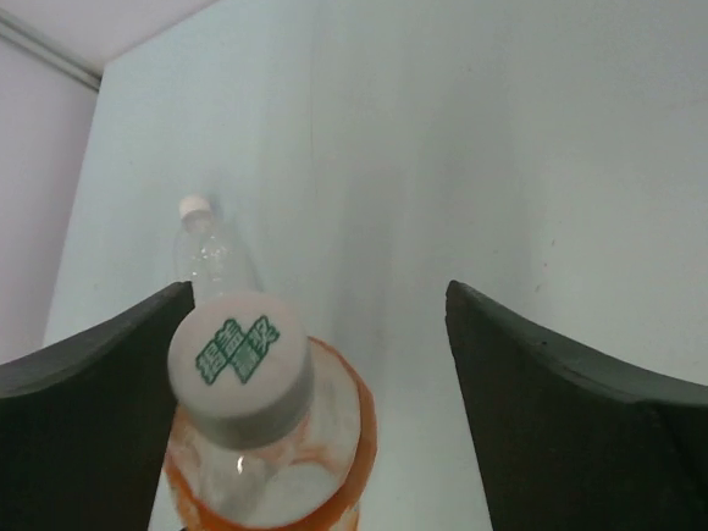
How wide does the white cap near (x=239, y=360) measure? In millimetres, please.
30 mm
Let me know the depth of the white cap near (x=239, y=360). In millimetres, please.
102 mm
